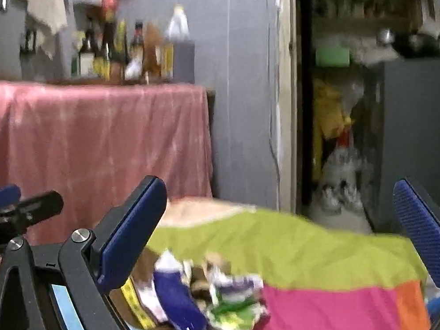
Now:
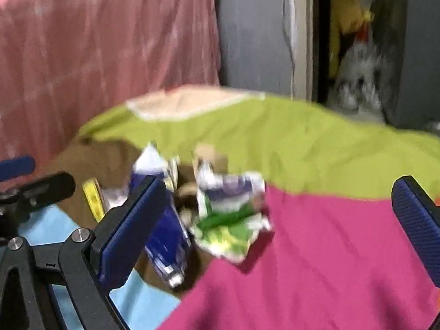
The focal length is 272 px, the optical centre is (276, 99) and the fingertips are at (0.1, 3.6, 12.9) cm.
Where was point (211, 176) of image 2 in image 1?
[223, 277]
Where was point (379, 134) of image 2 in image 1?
[353, 240]
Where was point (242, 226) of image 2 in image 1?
[247, 311]
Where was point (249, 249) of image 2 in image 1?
[254, 326]
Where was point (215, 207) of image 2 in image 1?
[225, 298]
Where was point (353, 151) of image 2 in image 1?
[331, 255]
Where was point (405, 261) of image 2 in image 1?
out of view
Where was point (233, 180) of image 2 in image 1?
[240, 280]
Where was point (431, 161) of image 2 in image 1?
[394, 259]
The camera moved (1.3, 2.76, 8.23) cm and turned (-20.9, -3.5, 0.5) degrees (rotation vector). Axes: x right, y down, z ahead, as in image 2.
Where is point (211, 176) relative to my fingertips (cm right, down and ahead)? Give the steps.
In image 1: (223, 277)
Lens distortion: too large to triangulate
Depth by eye ≈ 19.5 cm
Right of the camera ≈ -4.9 cm
Down from the camera ≈ 5.9 cm
From the fingertips = (right, down, depth) - fingertips = (-4.9, 5.9, 19.5) - (0.1, 3.6, 12.9) = (-5.0, 2.3, 6.6) cm
Would the fingertips close on that exact spot? no
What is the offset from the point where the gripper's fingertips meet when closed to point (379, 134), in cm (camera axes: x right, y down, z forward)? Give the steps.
In image 1: (353, 240)
Lens distortion: too large to triangulate
Depth by eye ≈ 31.8 cm
Right of the camera ≈ 12.8 cm
Down from the camera ≈ 4.4 cm
From the fingertips = (right, down, depth) - fingertips = (12.8, 4.4, 31.8) - (0.1, 3.6, 12.9) = (12.7, 0.8, 18.9) cm
Would the fingertips close on that exact spot? no
